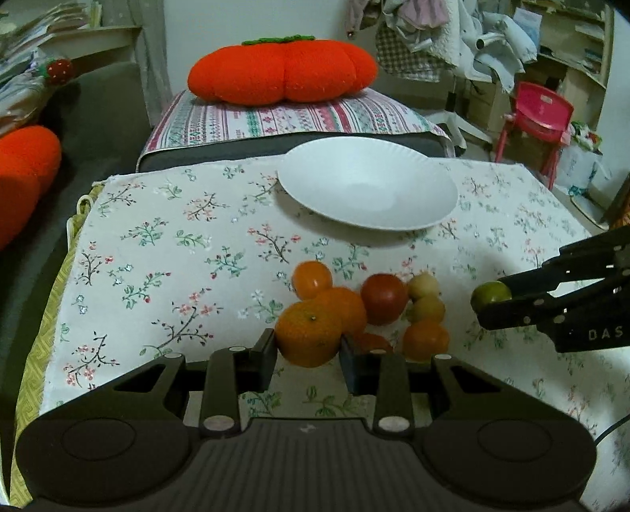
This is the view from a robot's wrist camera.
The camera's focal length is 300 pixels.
The depth of the mandarin located at (308, 334) is 14 cm.
From where the picture was taken, the floral tablecloth located at (164, 251) is about 28 cm away.
The distance separating the orange pumpkin cushion located at (282, 70) and the floral tablecloth located at (164, 251) is roughly 33 cm.
The depth of pixel (288, 284) is 26 cm.
